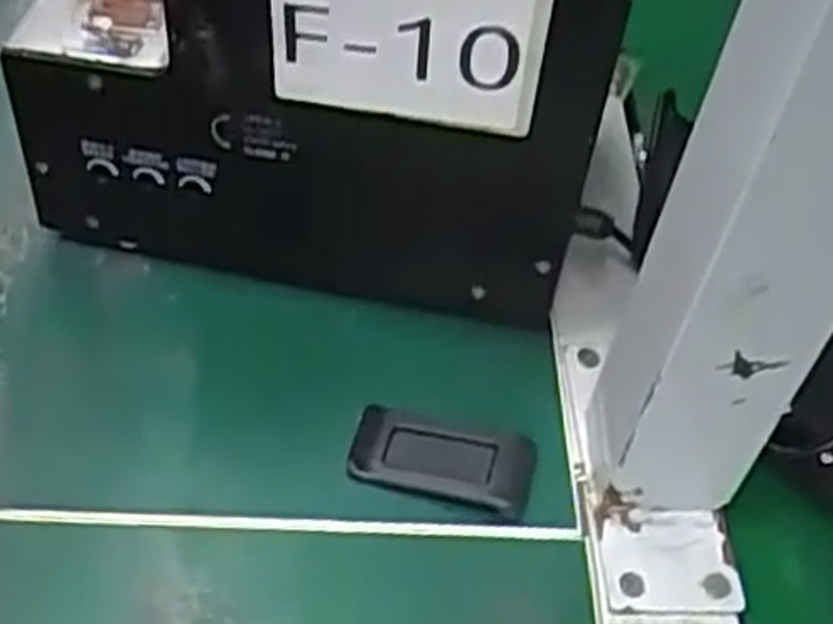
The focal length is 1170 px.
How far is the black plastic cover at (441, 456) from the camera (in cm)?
36.4
